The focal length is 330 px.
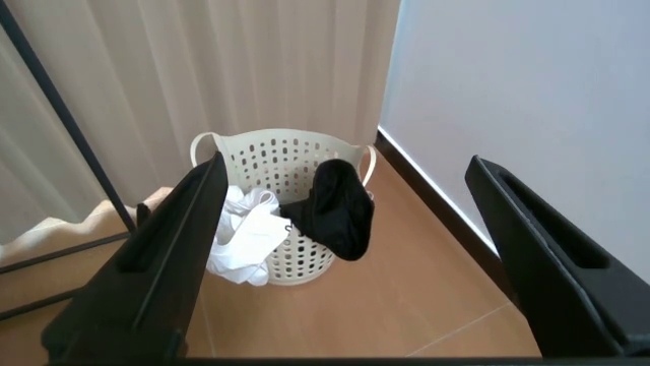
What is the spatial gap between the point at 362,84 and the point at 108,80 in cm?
83.5

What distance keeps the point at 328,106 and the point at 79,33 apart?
2.561 ft

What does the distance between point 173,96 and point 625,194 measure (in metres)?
1.137

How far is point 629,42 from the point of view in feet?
1.930

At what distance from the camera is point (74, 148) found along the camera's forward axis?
102.0cm

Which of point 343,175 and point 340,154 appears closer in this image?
point 343,175

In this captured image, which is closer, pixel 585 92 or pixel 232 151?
pixel 585 92

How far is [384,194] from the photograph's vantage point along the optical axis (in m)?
1.300

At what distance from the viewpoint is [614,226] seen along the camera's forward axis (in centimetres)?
68.6

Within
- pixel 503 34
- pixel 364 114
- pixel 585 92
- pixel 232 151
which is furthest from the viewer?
pixel 364 114

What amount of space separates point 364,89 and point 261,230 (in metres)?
0.782

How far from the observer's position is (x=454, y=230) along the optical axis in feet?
3.781

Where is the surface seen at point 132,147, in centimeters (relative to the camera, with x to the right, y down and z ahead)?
(-62.5, -11.9, 107.3)

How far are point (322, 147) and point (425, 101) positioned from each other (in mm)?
400

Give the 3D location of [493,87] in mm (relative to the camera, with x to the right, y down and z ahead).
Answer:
(449, -256, 872)

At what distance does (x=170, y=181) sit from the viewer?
121.4cm

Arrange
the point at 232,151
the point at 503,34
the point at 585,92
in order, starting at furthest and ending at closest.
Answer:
1. the point at 232,151
2. the point at 503,34
3. the point at 585,92

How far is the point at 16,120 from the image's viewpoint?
861 mm

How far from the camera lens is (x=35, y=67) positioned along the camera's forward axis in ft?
2.039

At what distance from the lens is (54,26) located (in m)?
0.767

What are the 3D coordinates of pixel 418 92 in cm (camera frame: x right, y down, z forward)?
(32.9, -31.9, 114.1)

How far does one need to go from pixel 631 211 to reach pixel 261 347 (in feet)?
2.916
